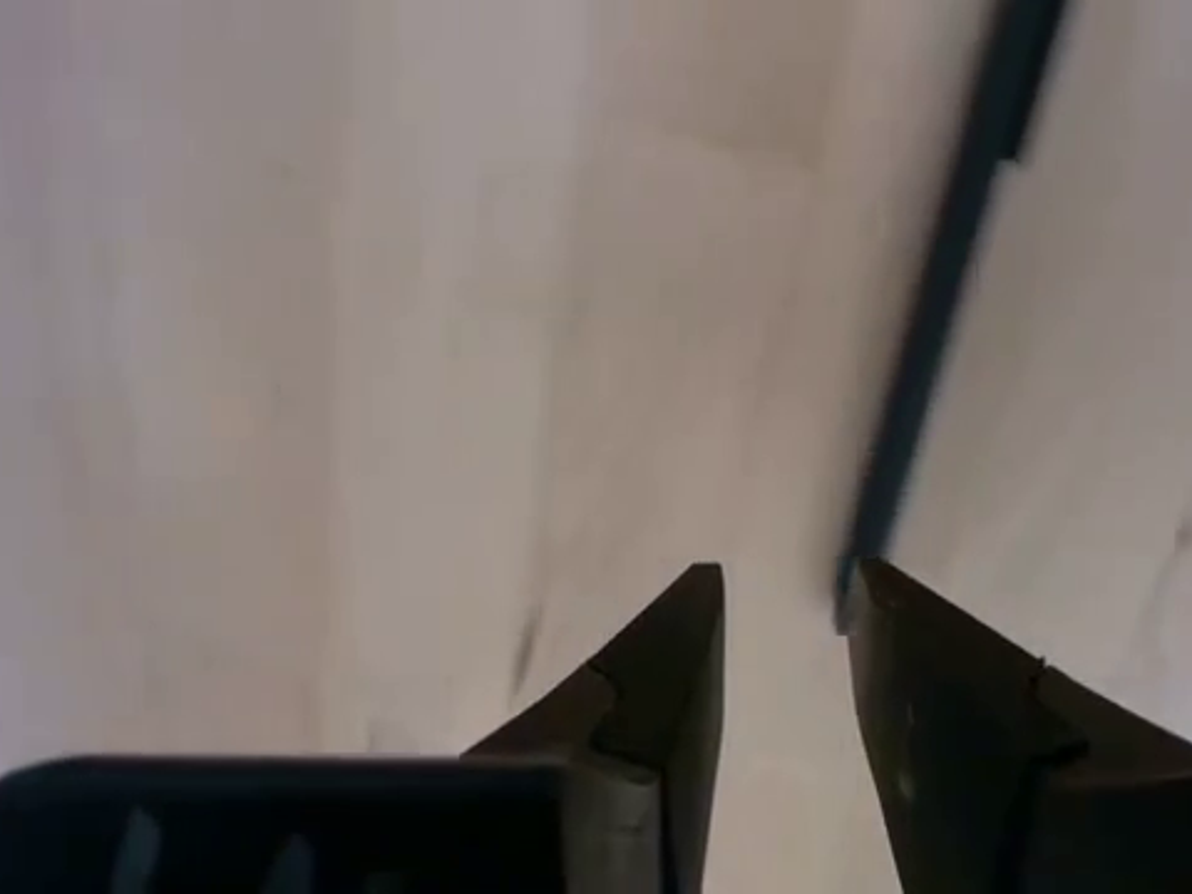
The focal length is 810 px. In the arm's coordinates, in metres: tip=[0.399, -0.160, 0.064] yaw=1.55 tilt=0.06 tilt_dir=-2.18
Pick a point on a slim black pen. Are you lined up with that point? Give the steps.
Slim black pen: at (947, 276)
Where the gripper would land: (769, 443)
Error right in the image ≈ 0.035 m
Error up in the image ≈ 0.037 m
Image right, in the arm's axes = (cos(yaw), sin(yaw)) = (cos(1.55), sin(1.55)) = (0.021, 1.000)
Image up, in the arm's axes = (-sin(yaw), cos(yaw)) = (-1.000, 0.021)
Move = error right · image right + error up · image up = 0.035 · (0.021, 1.000) + 0.037 · (-1.000, 0.021) = (-0.036, 0.036) m
New position = tip + move = (0.399, -0.160) + (-0.036, 0.036) = (0.363, -0.124) m
Distance to move = √((-0.036)² + 0.036²) = 0.051 m
Lined up (within 0.02 m)? 0.051 ≥ 0.02, so no
